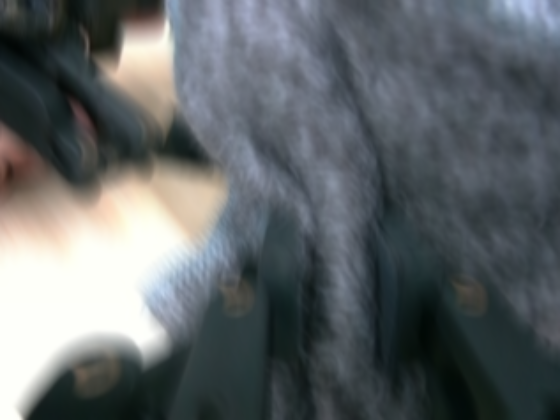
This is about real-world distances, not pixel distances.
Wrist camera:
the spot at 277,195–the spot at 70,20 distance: 13 cm
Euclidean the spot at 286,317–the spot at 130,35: 26 cm
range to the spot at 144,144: 14 cm
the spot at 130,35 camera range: 26 cm
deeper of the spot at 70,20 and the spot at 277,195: The spot at 70,20
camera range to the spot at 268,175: 9 cm
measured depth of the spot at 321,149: 9 cm
